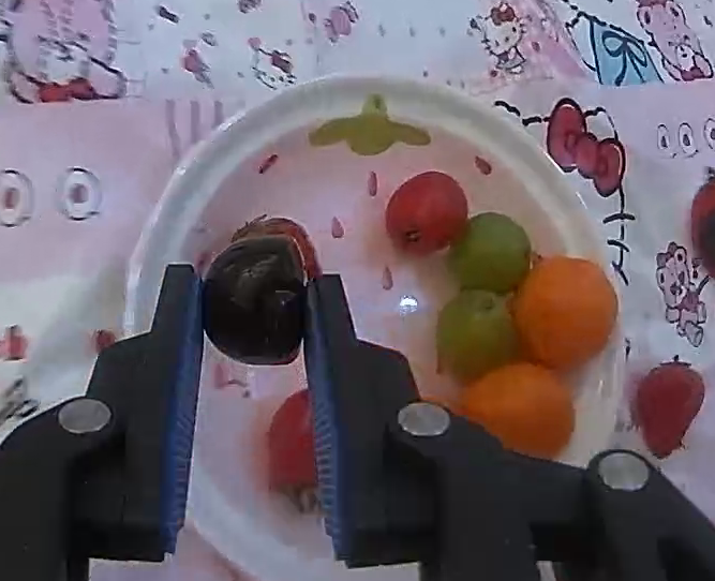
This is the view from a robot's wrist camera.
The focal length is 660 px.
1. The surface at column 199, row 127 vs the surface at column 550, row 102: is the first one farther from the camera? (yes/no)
No.
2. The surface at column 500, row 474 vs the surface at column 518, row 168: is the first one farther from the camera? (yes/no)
No.
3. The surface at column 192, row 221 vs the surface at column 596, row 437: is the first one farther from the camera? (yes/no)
No.
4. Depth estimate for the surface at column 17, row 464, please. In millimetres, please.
~67mm.
